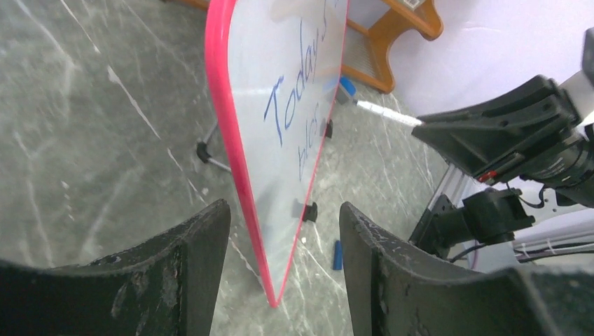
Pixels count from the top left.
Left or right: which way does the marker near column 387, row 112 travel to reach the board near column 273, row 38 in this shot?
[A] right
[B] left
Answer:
B
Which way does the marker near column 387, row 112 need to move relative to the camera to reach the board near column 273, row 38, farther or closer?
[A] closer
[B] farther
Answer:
A
